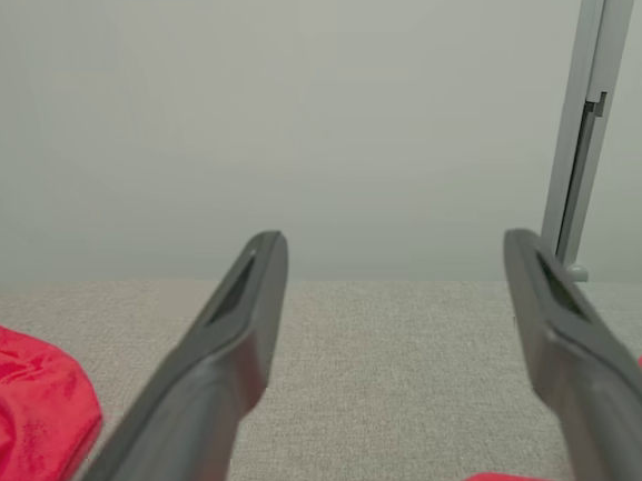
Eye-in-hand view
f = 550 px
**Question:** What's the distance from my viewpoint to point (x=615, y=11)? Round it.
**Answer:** 63 centimetres.

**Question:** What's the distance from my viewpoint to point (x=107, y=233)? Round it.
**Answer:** 79 centimetres.

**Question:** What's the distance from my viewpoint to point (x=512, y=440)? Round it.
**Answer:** 30 centimetres.

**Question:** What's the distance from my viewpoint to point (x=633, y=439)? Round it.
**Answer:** 6 centimetres.

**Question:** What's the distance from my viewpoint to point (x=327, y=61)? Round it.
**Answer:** 67 centimetres.

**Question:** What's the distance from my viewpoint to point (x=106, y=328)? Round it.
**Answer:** 43 centimetres.

